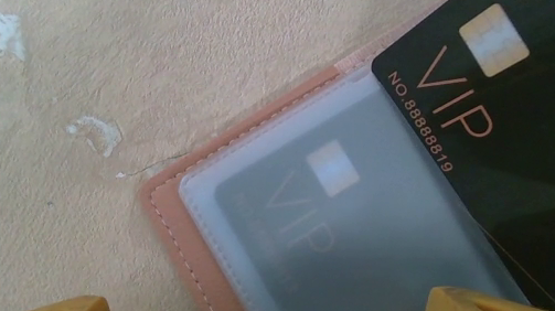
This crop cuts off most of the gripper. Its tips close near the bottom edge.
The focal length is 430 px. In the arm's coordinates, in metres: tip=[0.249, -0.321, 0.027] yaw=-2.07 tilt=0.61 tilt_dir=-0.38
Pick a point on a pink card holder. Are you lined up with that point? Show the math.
Pink card holder: pixel (189, 255)
Going straight down, the gripper lands at: (266, 306)
Gap right in the picture ≈ -0.020 m
Gap up in the picture ≈ 0.011 m
Picture right, in the arm's axes = (cos(yaw), sin(yaw)) = (cos(-2.07), sin(-2.07)) = (-0.479, -0.878)
Picture up, in the arm's axes = (-sin(yaw), cos(yaw)) = (0.878, -0.479)
Move = gap right · picture right + gap up · picture up = -0.020 · (-0.479, -0.878) + 0.011 · (0.878, -0.479) = (0.019, 0.012) m
Target = tip + move = (0.249, -0.321) + (0.019, 0.012) = (0.268, -0.309) m
Length of the move = √(0.019² + 0.012²) = 0.022 m
Lined up (within 0.02 m)? 0.022 ≥ 0.02, so no
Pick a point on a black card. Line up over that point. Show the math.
Black card: pixel (531, 111)
Going straight down, the gripper lands at: (266, 306)
Gap right in the picture ≈ 0.050 m
Gap up in the picture ≈ 0.040 m
Picture right, in the arm's axes = (cos(yaw), sin(yaw)) = (cos(-2.07), sin(-2.07)) = (-0.479, -0.878)
Picture up, in the arm's axes = (-sin(yaw), cos(yaw)) = (0.878, -0.479)
Move = gap right · picture right + gap up · picture up = 0.050 · (-0.479, -0.878) + 0.040 · (0.878, -0.479) = (0.011, -0.063) m
Target = tip + move = (0.249, -0.321) + (0.011, -0.063) = (0.260, -0.384) m
Length of the move = √(0.011² + (-0.063)²) = 0.064 m
Already lined up (within 0.02 m)? 0.064 ≥ 0.02, so no
